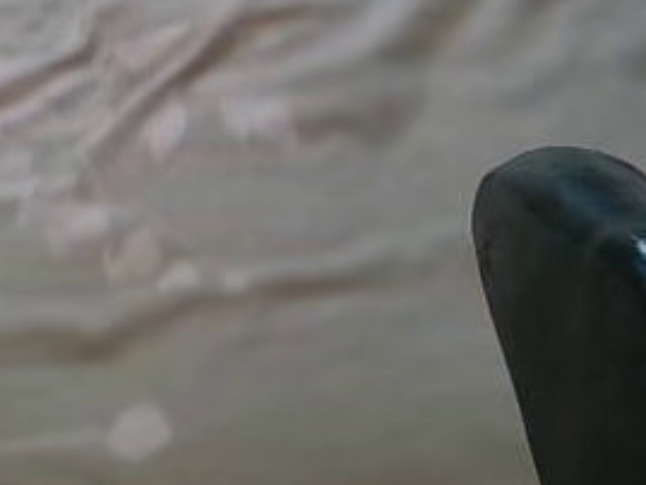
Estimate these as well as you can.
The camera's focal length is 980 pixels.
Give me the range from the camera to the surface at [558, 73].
424 millimetres
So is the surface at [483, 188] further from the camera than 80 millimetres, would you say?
yes
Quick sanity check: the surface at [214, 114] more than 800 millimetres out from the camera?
no
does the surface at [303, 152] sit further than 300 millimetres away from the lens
yes
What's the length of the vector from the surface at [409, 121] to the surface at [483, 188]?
307 millimetres
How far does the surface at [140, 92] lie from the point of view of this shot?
431 millimetres
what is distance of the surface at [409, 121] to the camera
413 millimetres
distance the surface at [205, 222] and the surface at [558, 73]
163 millimetres
